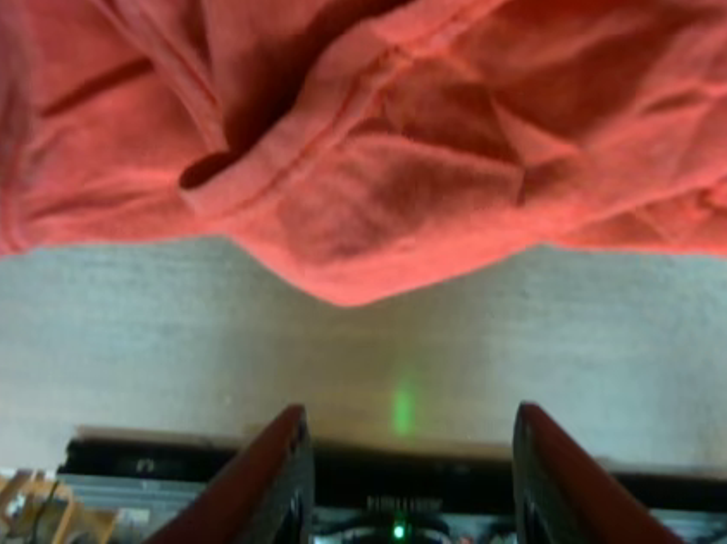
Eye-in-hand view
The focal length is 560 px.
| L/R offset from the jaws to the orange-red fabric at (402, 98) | 2 millimeters left |
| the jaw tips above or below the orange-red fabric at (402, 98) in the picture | below |
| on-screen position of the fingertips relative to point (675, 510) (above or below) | above |
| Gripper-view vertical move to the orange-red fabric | up |
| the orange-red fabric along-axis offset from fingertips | 48 millimeters |
